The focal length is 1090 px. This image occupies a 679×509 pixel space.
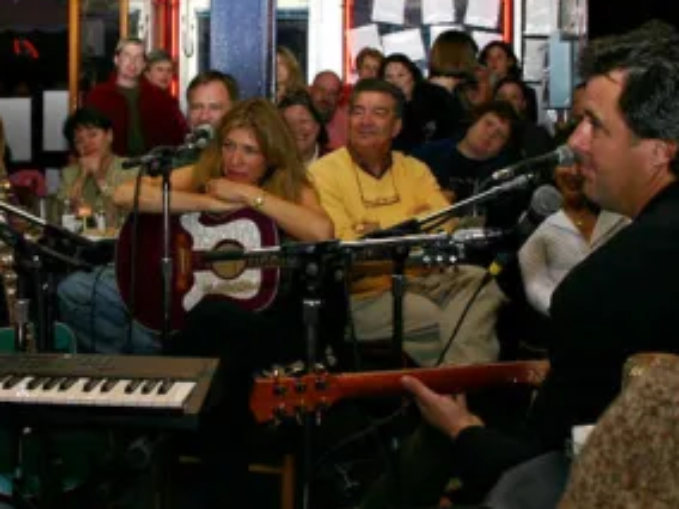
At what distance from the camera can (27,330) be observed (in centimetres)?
275

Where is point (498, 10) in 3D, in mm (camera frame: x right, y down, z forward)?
(1353, -2107, 9615)

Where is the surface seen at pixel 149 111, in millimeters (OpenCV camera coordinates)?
(-1086, -822, 6158)

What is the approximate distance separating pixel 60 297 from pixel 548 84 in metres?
6.49

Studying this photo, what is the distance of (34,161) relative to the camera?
9.79 metres

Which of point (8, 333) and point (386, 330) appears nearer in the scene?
point (8, 333)

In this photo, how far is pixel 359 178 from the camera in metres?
4.40

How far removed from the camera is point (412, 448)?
9.66 feet

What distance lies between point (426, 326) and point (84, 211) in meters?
1.84

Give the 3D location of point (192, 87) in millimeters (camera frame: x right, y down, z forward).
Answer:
(-623, -711, 4584)

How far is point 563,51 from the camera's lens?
9245mm

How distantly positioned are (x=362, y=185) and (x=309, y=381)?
1825 mm

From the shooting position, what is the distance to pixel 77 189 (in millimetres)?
5357

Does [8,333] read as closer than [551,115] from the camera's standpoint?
Yes

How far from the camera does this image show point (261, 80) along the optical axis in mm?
4995

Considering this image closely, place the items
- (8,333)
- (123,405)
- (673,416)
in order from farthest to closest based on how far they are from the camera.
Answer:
(8,333) > (123,405) > (673,416)

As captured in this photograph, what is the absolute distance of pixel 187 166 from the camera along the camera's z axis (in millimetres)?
4164

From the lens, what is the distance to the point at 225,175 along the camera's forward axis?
155 inches

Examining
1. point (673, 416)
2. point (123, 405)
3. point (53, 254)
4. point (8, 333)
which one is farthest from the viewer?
point (8, 333)

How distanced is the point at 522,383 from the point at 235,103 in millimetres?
1681

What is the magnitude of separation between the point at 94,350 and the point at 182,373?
1796 millimetres

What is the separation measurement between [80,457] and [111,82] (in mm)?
3497

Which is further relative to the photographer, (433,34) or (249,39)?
(433,34)
